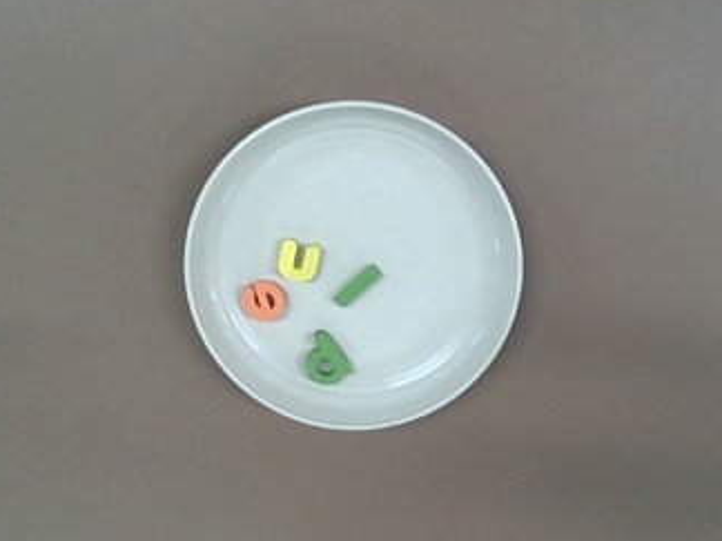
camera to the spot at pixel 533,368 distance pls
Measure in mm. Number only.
544
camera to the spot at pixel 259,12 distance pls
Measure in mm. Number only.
500
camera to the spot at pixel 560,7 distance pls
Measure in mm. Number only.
496
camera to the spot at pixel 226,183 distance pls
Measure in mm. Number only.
506
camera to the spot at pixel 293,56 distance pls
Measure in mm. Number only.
505
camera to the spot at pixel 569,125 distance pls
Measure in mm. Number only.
511
